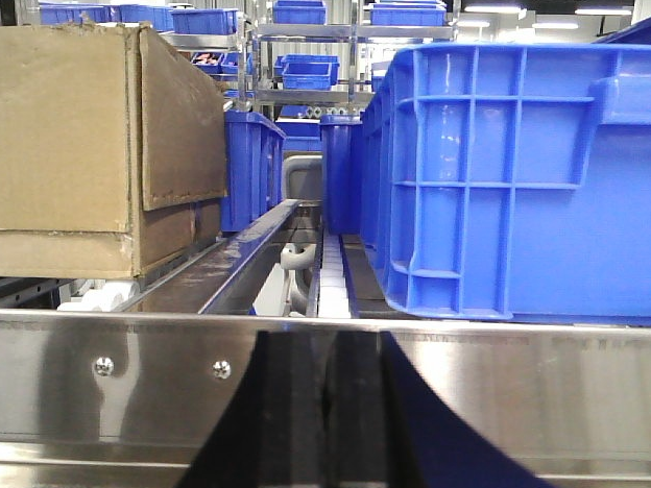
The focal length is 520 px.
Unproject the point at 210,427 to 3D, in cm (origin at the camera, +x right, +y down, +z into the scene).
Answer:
(-5.6, 8.9, 25.7)

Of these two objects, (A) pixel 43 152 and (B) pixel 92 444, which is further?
(A) pixel 43 152

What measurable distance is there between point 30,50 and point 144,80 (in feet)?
0.274

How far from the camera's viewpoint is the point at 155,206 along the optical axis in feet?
1.394

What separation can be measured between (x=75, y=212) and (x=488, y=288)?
301 millimetres

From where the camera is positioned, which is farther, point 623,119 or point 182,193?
point 182,193

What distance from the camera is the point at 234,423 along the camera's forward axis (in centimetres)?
8.3

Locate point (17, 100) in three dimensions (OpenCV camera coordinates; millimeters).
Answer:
(-228, -107, 383)

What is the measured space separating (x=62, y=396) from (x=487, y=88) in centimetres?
27.8

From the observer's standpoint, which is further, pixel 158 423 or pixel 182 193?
pixel 182 193

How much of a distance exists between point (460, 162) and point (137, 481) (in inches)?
9.64

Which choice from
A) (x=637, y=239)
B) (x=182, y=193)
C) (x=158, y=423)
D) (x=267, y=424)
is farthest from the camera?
(x=182, y=193)

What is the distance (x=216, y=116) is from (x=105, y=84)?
271 mm

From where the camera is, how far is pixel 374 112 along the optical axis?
501mm

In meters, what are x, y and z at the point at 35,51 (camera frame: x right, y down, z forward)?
(-0.211, -0.141, 0.377)

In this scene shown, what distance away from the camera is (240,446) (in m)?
0.078

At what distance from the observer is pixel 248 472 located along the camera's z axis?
2.84 inches

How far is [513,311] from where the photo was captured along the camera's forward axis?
319 millimetres

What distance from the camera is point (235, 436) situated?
0.264 ft

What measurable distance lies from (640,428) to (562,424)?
0.040 m

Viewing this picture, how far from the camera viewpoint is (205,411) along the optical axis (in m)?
0.258

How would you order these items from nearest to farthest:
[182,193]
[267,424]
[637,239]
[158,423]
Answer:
[267,424] → [158,423] → [637,239] → [182,193]

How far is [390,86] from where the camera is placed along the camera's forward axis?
1.174 feet
